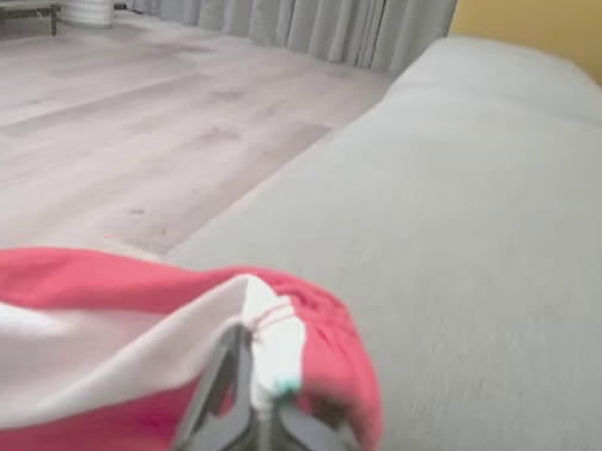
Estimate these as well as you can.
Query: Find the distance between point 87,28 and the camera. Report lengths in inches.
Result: 123.8
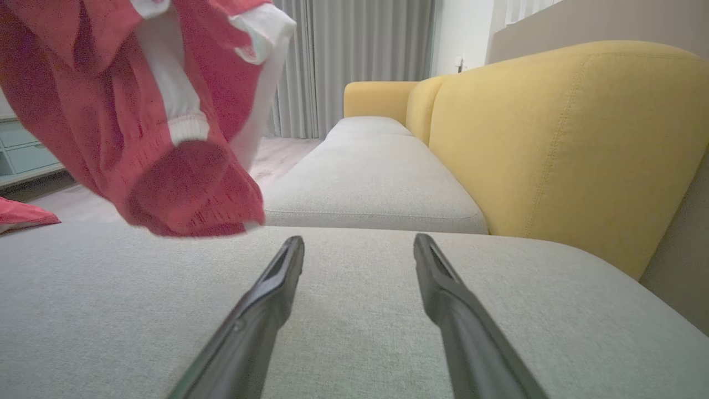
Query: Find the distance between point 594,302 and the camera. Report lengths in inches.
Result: 11.3
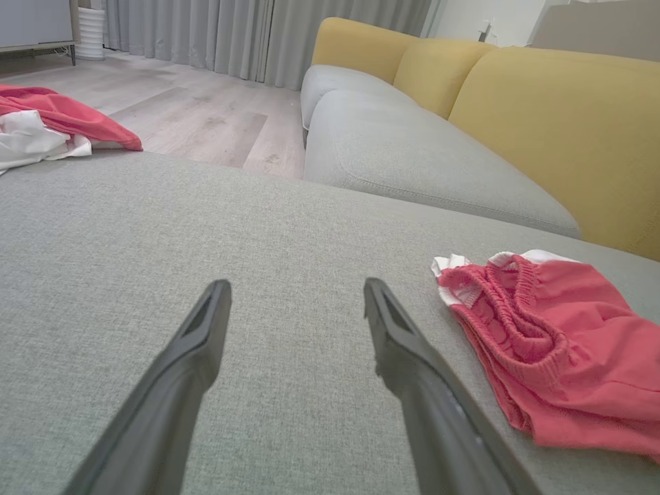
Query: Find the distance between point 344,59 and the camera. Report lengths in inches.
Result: 104.7
